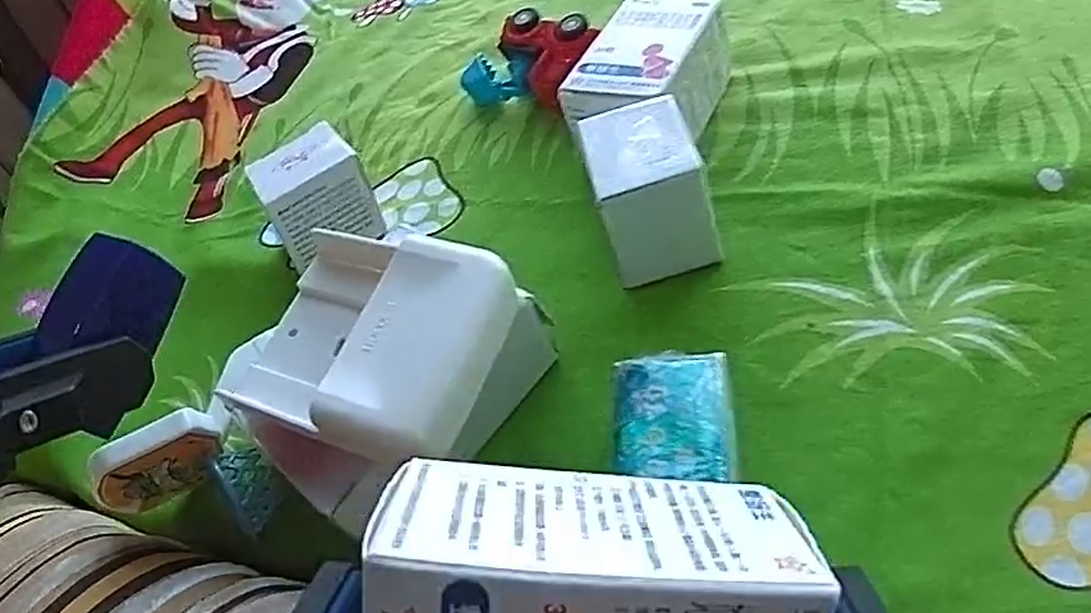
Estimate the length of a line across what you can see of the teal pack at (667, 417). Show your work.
Actual size ≈ 3.2 cm
Opposite edges: (612, 417), (733, 417)
Size in the image = 733 − 612 = 121 px
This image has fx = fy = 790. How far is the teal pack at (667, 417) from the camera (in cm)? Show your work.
Depth = focal length × actual size / size in the image = 790 × 3.2 / 121 = 20.9 cm
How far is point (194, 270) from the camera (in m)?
0.341
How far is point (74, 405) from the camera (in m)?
0.153
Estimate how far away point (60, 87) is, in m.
0.359
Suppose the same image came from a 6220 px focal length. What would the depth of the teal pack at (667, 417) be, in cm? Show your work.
Depth = focal length × actual size / size in the image = 6220 × 3.2 / 121 = 164.5 cm
